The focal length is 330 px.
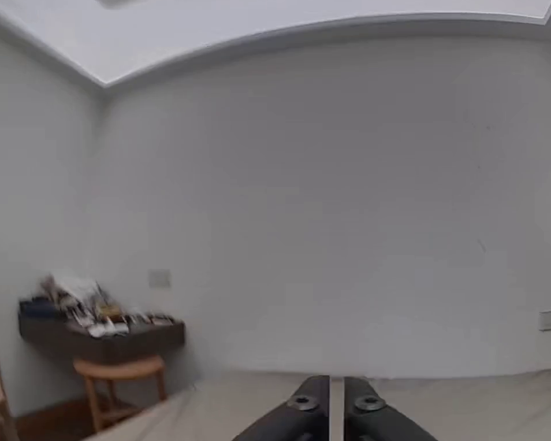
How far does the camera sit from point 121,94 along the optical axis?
7.841 ft

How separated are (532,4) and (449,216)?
4.776 ft

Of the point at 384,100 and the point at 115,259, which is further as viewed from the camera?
the point at 115,259

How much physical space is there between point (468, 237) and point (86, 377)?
186.4 centimetres

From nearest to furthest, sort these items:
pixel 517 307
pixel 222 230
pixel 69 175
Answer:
pixel 517 307 → pixel 222 230 → pixel 69 175

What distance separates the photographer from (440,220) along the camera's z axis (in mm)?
1429

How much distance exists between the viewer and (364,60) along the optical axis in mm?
1699

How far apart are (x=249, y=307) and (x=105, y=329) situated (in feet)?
2.48

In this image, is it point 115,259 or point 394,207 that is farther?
point 115,259

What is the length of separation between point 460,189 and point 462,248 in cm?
29.0

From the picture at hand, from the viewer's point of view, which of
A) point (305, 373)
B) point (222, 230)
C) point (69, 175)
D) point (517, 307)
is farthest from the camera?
point (69, 175)

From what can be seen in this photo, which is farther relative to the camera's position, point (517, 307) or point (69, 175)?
point (69, 175)

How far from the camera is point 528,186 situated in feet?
4.21

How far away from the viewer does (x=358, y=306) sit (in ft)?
4.97

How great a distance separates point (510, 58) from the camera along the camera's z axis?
139.2 cm

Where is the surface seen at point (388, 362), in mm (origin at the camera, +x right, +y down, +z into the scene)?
(528, 691, 1419)

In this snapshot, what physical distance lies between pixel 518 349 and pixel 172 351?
1936mm

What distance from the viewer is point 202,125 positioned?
2015 mm

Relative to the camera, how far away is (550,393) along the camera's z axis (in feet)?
2.82

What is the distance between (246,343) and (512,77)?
6.866 feet

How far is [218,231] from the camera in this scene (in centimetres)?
185.5

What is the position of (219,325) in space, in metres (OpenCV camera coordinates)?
(-0.329, 0.581, 1.780)

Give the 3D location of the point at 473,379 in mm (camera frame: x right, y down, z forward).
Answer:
(897, 753, 1219)
